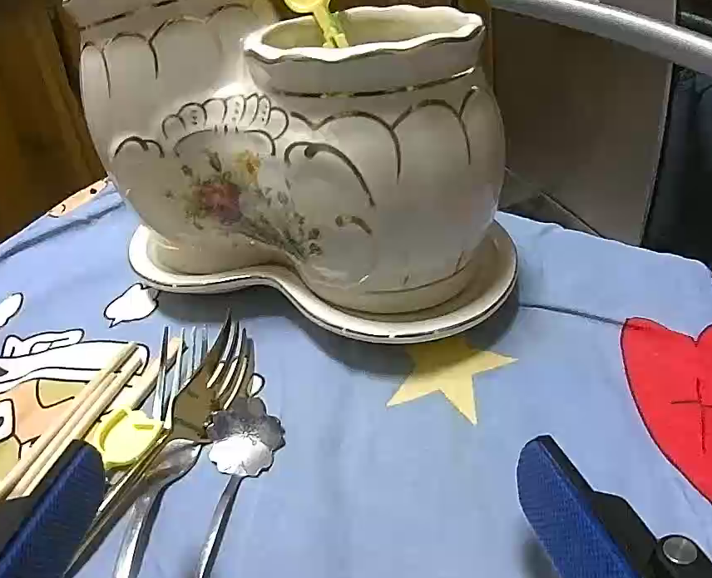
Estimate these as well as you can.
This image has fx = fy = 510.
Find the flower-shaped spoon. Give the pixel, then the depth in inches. column 244, row 433, 7 in
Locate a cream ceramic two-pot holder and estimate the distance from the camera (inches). column 312, row 158, 6 in
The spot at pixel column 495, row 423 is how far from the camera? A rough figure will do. About 7 in.
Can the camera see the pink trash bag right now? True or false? False.
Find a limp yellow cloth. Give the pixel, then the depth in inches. Not visible.
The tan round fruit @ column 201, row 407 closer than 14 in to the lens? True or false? No tan round fruit visible.
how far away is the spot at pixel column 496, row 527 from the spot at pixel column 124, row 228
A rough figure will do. About 10 in.
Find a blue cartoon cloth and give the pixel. column 396, row 506
